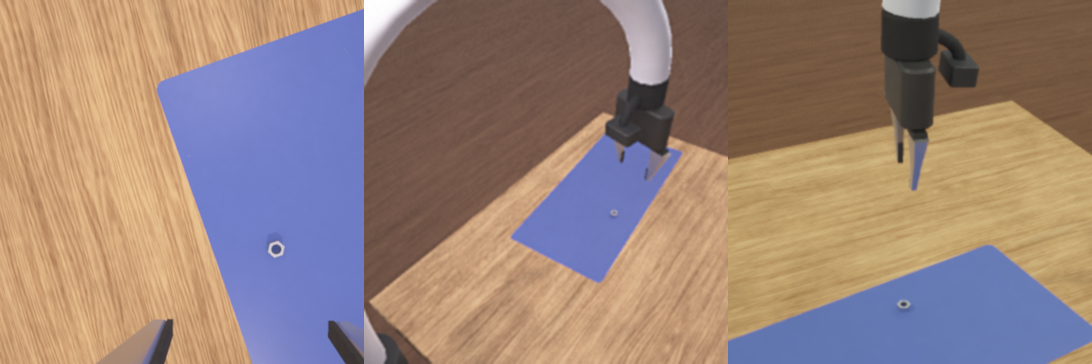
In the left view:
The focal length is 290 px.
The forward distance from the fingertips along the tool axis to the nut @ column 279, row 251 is 15cm.
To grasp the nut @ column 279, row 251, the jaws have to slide right.
